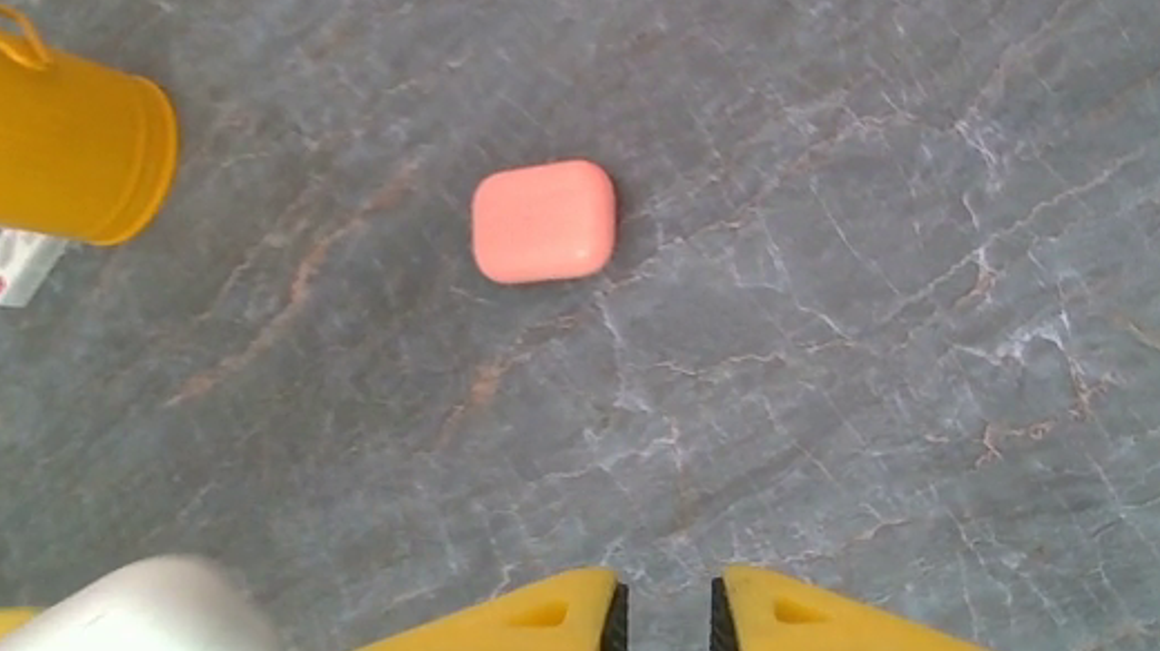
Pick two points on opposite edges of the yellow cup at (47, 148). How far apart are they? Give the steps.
Physical span ≈ 8.5 cm
Endpoints: (33, 230), (65, 55)
Apparent span = √((65 − 33)² + (230 − 55)²) = 178 px
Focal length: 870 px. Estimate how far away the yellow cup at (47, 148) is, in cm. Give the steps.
Distance = focal length × physical span ÷ apparent span = 870 × 8.5 ÷ 178 = 41.5 cm
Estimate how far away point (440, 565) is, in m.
0.351
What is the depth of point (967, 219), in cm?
28.8
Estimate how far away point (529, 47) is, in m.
0.367
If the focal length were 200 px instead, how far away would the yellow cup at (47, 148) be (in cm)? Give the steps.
Distance = focal length × physical span ÷ apparent span = 200 × 8.5 ÷ 178 = 9.6 cm
